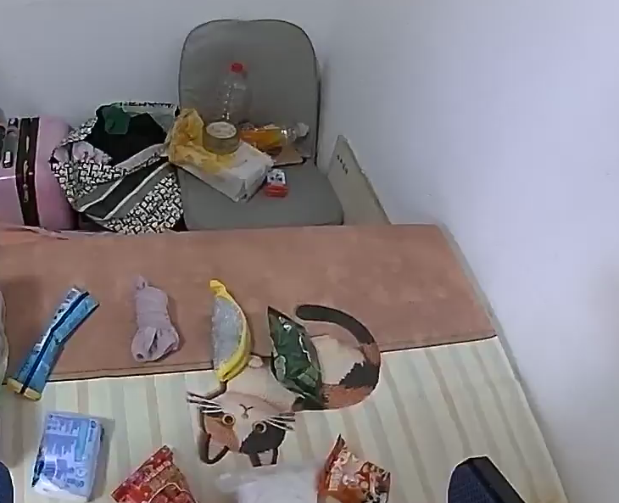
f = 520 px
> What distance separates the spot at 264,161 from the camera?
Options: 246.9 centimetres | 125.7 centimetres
125.7 centimetres
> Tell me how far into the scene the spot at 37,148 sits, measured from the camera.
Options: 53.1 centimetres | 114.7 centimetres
114.7 centimetres
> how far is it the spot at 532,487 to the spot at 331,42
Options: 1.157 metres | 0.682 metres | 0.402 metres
1.157 metres
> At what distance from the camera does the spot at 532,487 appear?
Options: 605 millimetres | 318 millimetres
605 millimetres
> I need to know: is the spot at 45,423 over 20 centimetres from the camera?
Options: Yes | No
Yes
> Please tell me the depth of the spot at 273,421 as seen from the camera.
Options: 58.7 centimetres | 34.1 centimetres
58.7 centimetres
